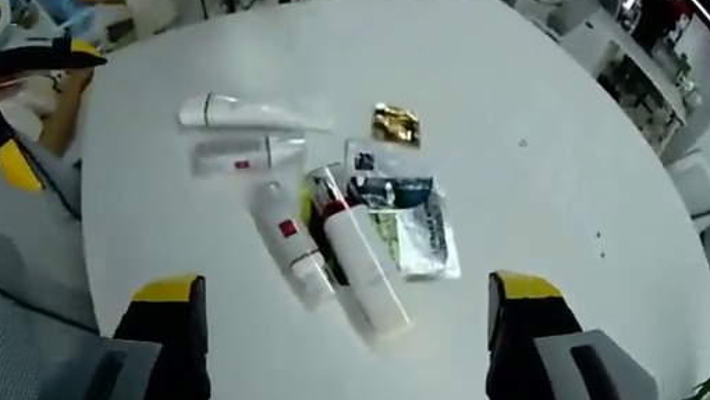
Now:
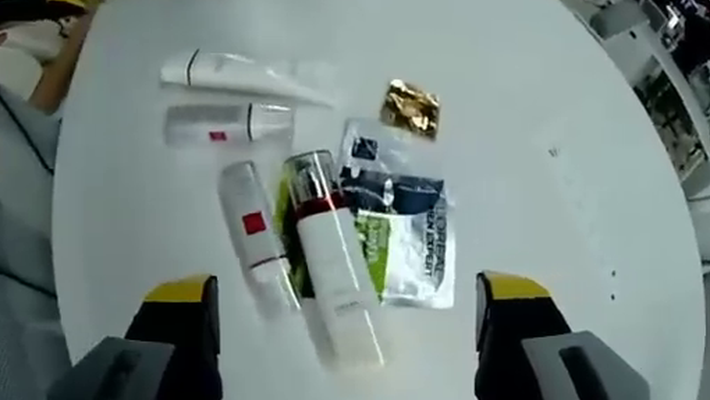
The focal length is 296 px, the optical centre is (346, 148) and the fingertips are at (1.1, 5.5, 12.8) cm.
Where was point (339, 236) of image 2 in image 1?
[358, 232]
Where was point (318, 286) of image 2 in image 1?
[349, 269]
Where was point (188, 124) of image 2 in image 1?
[216, 157]
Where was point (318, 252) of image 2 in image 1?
[345, 242]
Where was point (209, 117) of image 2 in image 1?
[234, 149]
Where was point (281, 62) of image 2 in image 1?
[280, 98]
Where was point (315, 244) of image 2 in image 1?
[342, 236]
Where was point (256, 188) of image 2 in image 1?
[284, 202]
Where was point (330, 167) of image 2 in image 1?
[341, 177]
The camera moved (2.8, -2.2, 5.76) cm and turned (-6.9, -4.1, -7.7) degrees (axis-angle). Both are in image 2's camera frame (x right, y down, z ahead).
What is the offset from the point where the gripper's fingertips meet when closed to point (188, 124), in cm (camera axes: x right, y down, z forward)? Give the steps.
Match in image 1: (216, 157)
Lens distortion: too large to triangulate
Estimated depth ≈ 23.8 cm
Right of the camera ≈ -14.1 cm
Down from the camera ≈ -2.1 cm
Offset = (right, down, depth) - fingertips = (-14.1, -2.1, 23.8) - (1.1, 5.5, 12.8) = (-15.2, -7.6, 11.0) cm
Would the fingertips close on that exact spot? no
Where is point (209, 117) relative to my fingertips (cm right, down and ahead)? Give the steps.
Match in image 1: (234, 149)
Lens distortion: too large to triangulate
Estimated depth ≈ 24.3 cm
Right of the camera ≈ -12.2 cm
Down from the camera ≈ -2.7 cm
Offset = (right, down, depth) - fingertips = (-12.2, -2.7, 24.3) - (1.1, 5.5, 12.8) = (-13.3, -8.2, 11.5) cm
Would the fingertips close on that exact spot? no
